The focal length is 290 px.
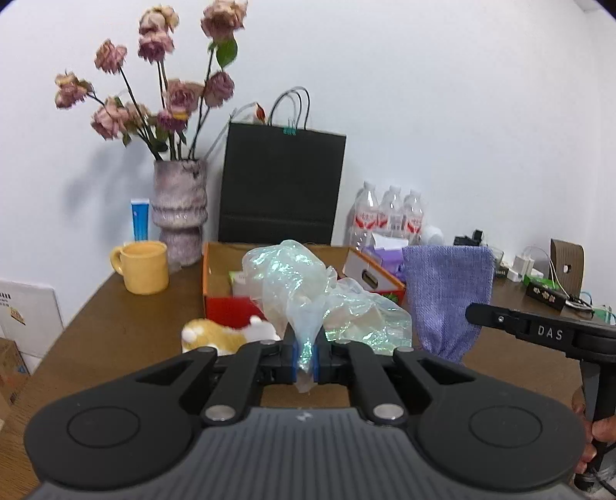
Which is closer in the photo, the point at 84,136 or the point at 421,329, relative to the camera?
the point at 421,329

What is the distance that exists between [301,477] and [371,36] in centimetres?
87.4

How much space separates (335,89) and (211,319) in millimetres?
618

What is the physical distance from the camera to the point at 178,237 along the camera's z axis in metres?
0.59

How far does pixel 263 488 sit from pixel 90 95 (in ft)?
2.13

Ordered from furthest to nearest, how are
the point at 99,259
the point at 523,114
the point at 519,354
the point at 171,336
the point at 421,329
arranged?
the point at 523,114 → the point at 99,259 → the point at 519,354 → the point at 171,336 → the point at 421,329

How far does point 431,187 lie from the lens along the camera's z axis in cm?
78.5

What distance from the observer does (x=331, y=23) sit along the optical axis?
57.0 centimetres

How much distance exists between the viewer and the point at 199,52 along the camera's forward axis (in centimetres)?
54.5

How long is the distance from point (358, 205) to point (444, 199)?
30.7 centimetres

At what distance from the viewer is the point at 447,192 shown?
31.54 inches

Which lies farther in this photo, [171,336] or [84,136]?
[84,136]

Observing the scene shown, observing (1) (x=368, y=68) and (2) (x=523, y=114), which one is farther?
(2) (x=523, y=114)

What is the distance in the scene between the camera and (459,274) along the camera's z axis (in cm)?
23.1

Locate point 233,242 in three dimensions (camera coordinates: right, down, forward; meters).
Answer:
(-0.155, -0.036, 0.609)

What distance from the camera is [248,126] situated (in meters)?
0.54

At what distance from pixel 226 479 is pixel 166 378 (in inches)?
1.84

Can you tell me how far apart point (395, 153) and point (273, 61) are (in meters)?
0.41

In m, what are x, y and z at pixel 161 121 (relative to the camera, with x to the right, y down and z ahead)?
(-0.256, -0.243, 0.422)

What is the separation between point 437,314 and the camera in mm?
248

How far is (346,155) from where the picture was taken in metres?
0.71

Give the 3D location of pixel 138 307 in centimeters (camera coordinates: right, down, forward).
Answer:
(-28.7, 8.4, 43.2)

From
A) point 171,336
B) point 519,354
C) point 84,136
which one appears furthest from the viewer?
point 84,136
